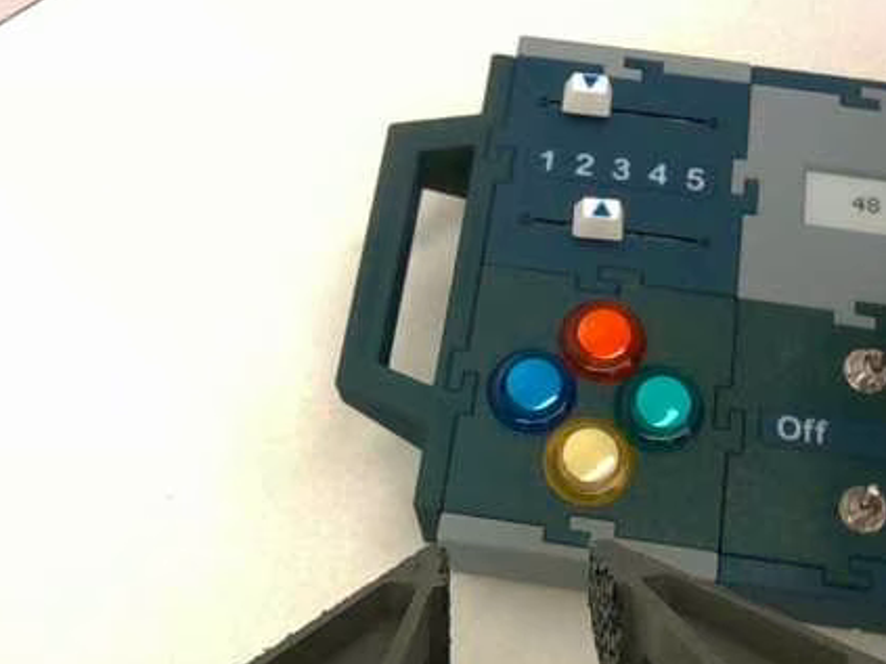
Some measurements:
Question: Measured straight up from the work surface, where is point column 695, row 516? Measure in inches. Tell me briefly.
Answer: Its height is 3.4 in.

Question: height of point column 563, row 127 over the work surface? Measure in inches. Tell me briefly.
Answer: It's 3.4 in up.

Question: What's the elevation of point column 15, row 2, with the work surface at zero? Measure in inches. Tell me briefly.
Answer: Its height is 0.0 in.

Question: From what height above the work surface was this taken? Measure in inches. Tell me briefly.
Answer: It's 16.0 in up.

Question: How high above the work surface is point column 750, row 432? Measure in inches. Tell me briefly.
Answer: It's 3.4 in up.

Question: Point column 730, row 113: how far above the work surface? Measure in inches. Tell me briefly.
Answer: Its height is 3.4 in.

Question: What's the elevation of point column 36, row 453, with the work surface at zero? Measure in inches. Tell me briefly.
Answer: It's 0.0 in up.

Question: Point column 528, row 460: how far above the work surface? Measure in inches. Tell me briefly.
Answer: It's 3.4 in up.

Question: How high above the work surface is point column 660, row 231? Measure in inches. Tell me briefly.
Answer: It's 3.4 in up.

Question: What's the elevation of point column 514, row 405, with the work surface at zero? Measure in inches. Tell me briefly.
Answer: Its height is 3.7 in.

